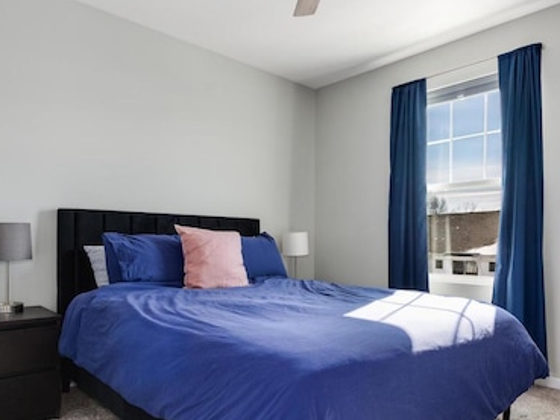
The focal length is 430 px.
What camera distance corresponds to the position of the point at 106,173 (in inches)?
132

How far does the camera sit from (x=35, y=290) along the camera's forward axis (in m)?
2.93

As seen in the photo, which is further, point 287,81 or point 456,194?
point 287,81

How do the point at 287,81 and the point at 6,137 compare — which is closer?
the point at 6,137

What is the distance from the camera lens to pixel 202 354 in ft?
4.97

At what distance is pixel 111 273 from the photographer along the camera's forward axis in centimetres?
287

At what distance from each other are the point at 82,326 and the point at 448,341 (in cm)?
198

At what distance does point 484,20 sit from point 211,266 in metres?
2.82

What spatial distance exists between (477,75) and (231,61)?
2.21 metres

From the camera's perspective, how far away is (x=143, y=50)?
11.8 ft

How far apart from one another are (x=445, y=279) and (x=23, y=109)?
3476mm

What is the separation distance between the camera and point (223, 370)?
1.39m

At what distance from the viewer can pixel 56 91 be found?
10.3ft

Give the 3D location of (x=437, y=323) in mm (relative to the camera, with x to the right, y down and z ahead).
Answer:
(681, 494, 1761)

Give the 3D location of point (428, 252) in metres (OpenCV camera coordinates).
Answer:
(1.36, 0.40, 3.80)

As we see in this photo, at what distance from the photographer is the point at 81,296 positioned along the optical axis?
2.65 meters

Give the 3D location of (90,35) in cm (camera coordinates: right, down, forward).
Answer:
(-138, -125, 332)

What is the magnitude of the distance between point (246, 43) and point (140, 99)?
1056 millimetres

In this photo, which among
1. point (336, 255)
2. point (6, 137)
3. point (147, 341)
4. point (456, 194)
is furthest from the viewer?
point (336, 255)

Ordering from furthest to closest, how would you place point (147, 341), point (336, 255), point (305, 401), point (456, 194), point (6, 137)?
point (336, 255)
point (456, 194)
point (6, 137)
point (147, 341)
point (305, 401)

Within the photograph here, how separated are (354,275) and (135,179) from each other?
2291mm

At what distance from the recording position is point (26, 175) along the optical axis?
9.71ft

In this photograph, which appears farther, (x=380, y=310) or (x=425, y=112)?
(x=425, y=112)
